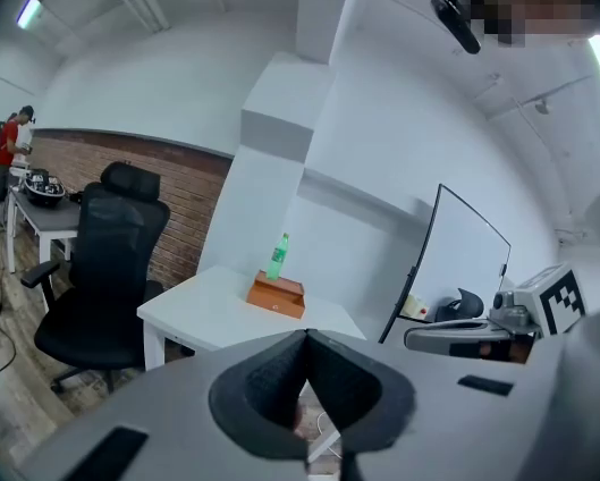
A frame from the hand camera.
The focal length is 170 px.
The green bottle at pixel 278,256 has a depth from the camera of 810 mm.
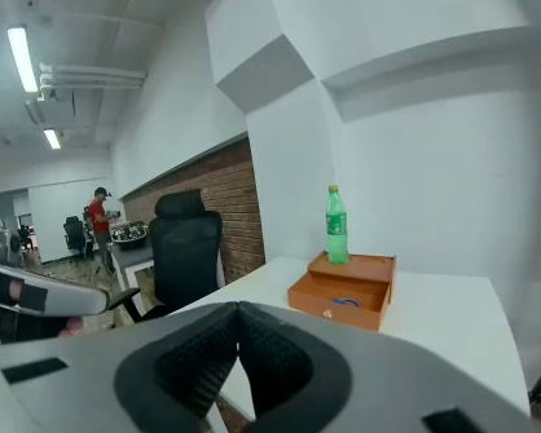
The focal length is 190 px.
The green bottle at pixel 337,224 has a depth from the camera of 570 mm.
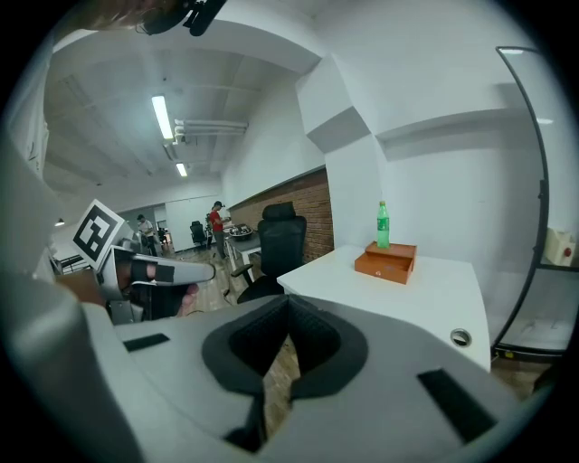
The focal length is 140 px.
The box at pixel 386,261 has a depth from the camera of 581 mm.
